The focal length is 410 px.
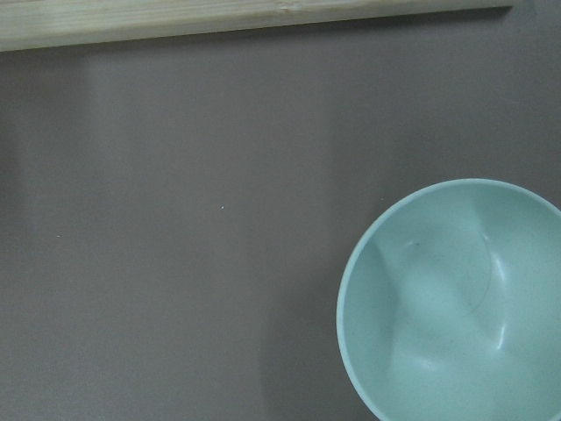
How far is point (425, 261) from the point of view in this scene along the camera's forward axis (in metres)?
0.246

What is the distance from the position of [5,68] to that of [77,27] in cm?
5.5

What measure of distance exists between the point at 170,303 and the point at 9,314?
95 millimetres

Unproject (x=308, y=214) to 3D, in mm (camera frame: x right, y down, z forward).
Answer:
(17, 1, 248)

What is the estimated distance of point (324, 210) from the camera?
0.248m

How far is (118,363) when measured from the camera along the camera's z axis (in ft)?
0.798

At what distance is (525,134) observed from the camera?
0.831ft

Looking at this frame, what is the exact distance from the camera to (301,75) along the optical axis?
9.72 inches

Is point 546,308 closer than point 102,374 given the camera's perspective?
Yes

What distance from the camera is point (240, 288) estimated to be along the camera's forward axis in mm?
246

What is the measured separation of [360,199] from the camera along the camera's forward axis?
249mm

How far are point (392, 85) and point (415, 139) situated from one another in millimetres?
36

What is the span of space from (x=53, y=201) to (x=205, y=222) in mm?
90

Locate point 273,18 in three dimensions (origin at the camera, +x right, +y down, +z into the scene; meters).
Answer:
(-0.004, -0.111, 0.234)

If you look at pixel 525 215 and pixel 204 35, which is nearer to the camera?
pixel 525 215

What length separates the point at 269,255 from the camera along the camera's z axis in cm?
24.7

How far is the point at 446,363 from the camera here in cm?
24.2

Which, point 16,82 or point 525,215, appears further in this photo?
point 16,82

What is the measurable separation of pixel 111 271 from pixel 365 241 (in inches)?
5.94

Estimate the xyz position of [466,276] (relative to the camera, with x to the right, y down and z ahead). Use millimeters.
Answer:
(113, 39, 246)

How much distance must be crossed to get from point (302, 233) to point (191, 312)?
0.270ft
